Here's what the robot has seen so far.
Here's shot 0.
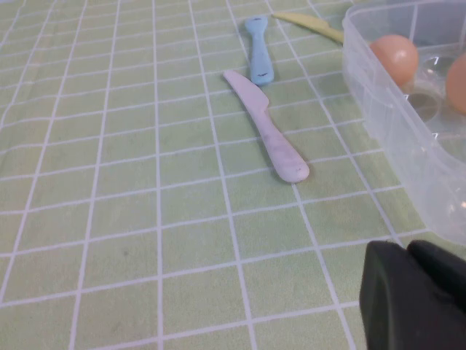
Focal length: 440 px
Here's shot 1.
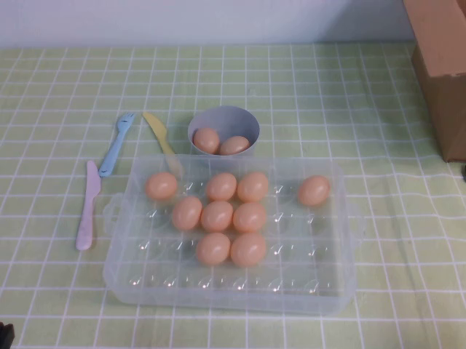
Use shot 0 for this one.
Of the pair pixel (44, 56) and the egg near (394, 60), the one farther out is pixel (44, 56).
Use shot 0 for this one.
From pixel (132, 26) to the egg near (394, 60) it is 13 in.
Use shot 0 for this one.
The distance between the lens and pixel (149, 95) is 17 in.
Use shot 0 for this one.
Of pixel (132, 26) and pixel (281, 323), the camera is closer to pixel (281, 323).
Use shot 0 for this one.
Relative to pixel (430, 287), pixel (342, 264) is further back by 7 in.
